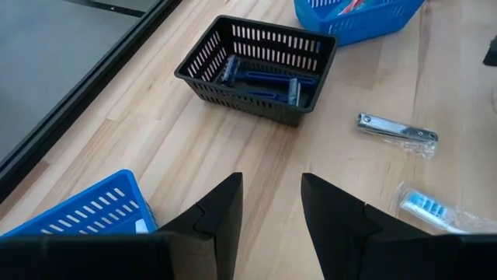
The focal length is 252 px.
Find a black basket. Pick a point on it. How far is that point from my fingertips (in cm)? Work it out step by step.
Where the fingertips would meet: pixel (274, 186), depth ≈ 11.0 cm
Black basket: pixel (256, 66), depth ≈ 33.6 cm
Ahead = object depth − fingertip depth = 33.6 − 11.0 = 22.6 cm
Right of the fingertips ≈ -0.2 cm
Down from the fingertips ≈ -12.0 cm
Total distance = √(ahead² + right² + down²) = √(22.6² + (-0.2)² + (-12.0)²) = 25.6 cm
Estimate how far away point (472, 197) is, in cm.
22.8
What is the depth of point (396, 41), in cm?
34.0
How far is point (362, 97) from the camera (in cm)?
29.7
